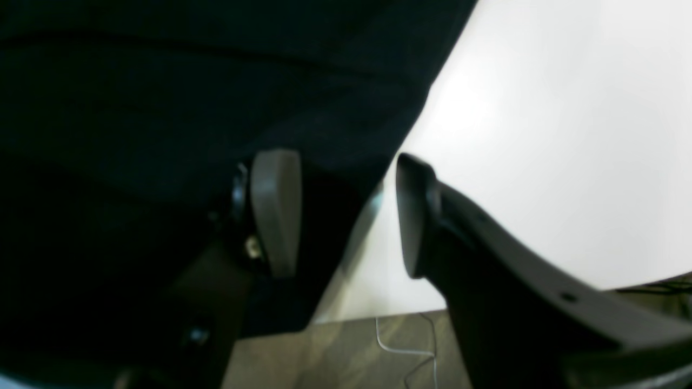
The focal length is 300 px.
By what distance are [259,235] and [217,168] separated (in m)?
0.04

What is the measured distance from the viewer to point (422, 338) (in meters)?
1.04

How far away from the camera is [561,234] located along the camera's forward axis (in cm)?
14.0

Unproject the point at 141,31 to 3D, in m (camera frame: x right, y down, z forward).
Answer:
(-0.064, -0.051, 0.092)

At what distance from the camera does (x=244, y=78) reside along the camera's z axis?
10.1cm

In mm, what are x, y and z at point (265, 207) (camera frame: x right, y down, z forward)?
(-22, 3, 79)

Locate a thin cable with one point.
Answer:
[410,352]

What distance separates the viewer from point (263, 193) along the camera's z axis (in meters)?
0.08

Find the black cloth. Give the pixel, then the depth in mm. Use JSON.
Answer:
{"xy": [162, 80], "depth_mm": 97}

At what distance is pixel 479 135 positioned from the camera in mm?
123

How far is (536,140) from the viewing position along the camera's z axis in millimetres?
128

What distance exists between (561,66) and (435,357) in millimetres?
1164

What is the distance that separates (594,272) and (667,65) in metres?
0.10

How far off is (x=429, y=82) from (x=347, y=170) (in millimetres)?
43

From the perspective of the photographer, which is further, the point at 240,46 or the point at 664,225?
the point at 664,225

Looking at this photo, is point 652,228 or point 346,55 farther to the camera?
point 652,228

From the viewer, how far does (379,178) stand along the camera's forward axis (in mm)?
109

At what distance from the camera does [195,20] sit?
0.09m

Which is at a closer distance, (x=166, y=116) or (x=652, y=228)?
(x=166, y=116)
